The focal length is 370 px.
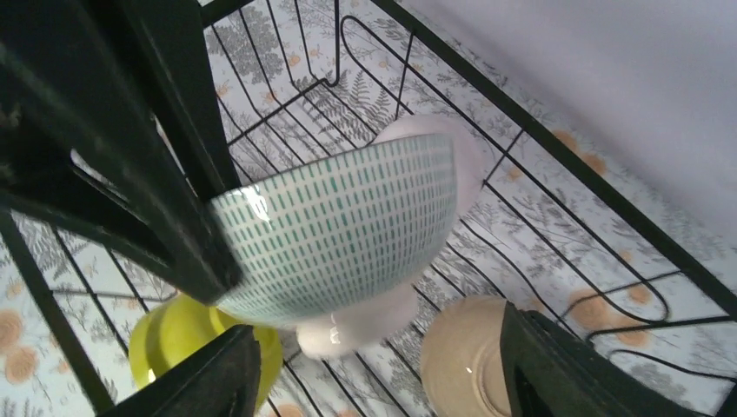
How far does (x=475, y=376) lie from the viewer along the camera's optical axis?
0.258 meters

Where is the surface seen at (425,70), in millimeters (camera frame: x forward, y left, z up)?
(458, -68, 174)

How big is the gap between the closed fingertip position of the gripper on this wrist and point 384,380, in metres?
0.274

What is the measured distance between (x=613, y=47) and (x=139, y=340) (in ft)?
1.453

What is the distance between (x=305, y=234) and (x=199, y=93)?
4.6 centimetres

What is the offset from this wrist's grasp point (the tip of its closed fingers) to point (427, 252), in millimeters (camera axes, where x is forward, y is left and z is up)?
(20, -16, 21)

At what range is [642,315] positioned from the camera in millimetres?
359

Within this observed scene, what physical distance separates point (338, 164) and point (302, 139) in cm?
35.1

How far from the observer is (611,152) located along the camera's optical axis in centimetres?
41.6

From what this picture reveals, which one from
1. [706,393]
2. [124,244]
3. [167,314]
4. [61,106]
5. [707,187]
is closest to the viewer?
[61,106]

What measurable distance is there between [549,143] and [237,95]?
1.160 ft

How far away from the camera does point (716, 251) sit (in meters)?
0.380

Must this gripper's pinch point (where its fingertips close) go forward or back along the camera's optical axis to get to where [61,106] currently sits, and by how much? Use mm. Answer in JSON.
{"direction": "back", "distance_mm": 23}

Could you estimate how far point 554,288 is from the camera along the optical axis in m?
0.368

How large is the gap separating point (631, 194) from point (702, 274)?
20.5cm

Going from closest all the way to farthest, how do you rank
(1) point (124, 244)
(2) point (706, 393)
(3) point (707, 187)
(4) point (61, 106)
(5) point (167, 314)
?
(4) point (61, 106) → (1) point (124, 244) → (5) point (167, 314) → (2) point (706, 393) → (3) point (707, 187)

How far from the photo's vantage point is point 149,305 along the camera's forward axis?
364mm

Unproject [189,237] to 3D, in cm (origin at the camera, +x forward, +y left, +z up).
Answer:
(9.0, 4.3, -0.6)

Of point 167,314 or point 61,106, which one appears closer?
point 61,106

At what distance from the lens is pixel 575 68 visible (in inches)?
14.63

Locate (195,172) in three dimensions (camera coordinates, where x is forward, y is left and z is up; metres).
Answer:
(0.098, 0.046, 0.010)

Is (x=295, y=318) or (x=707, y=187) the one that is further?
(x=707, y=187)

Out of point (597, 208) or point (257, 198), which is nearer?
point (257, 198)

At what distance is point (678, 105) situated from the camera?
322 millimetres

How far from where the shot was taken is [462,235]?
38.6cm

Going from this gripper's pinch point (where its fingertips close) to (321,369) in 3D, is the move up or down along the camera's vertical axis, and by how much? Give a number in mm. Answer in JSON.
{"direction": "down", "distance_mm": 112}
